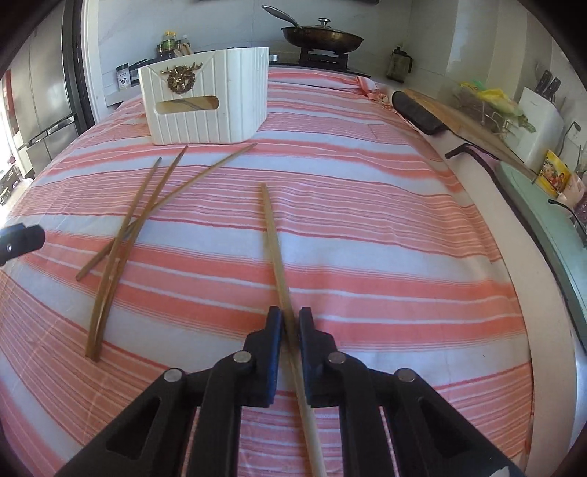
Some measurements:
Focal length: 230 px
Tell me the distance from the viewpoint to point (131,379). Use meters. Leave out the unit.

0.091

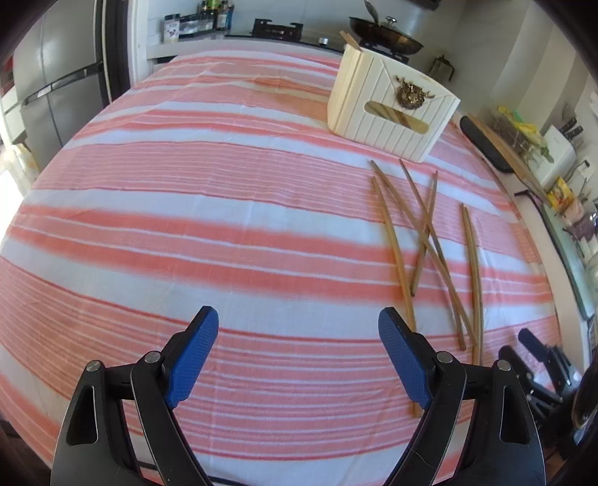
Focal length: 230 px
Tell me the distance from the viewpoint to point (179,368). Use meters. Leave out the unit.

0.067

